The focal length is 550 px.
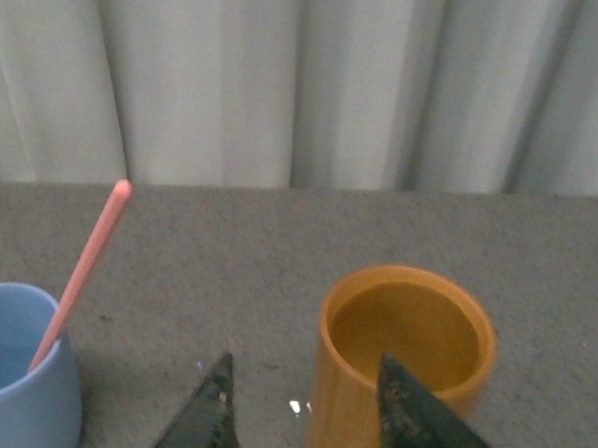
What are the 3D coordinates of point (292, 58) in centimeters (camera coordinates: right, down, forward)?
(-0.7, -15.2, 51.3)

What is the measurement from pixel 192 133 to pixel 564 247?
367mm

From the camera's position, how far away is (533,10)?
492 millimetres

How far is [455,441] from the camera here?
7.6 centimetres

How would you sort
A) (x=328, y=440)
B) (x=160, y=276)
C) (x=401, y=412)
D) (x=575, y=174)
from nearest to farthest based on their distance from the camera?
(x=401, y=412) < (x=328, y=440) < (x=160, y=276) < (x=575, y=174)

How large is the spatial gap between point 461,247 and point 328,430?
294 mm

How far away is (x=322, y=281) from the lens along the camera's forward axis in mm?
471

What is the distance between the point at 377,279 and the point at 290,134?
0.302 metres

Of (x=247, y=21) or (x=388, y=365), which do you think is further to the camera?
(x=247, y=21)

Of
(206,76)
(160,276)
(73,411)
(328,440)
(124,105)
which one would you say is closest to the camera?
(328,440)

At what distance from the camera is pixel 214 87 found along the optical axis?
50.1cm

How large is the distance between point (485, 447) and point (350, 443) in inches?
7.94

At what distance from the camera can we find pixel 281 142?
556 millimetres

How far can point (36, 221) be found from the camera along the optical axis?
511 millimetres

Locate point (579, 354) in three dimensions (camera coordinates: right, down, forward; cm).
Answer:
(20.9, 9.9, 42.6)

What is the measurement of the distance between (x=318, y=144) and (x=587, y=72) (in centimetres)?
26.7

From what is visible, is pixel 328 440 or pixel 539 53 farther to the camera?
pixel 539 53

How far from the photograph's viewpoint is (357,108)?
54.5 cm

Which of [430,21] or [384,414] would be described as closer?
[384,414]

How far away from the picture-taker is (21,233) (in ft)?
1.625

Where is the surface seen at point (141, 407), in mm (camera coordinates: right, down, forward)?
(-106, 124, 358)

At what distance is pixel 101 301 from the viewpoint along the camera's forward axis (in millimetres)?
434

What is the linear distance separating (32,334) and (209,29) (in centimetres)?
29.3
